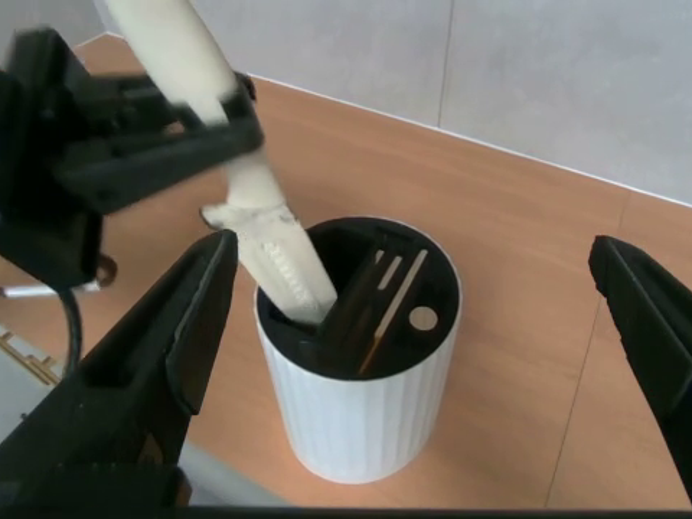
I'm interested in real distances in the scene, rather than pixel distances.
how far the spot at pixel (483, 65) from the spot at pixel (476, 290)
About 31.6 cm apart.

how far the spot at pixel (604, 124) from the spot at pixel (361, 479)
About 53.0 cm apart.

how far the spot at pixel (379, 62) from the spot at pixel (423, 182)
About 20.1 cm apart.

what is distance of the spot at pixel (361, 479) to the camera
The camera is 41.9 cm from the spot at pixel (361, 479).

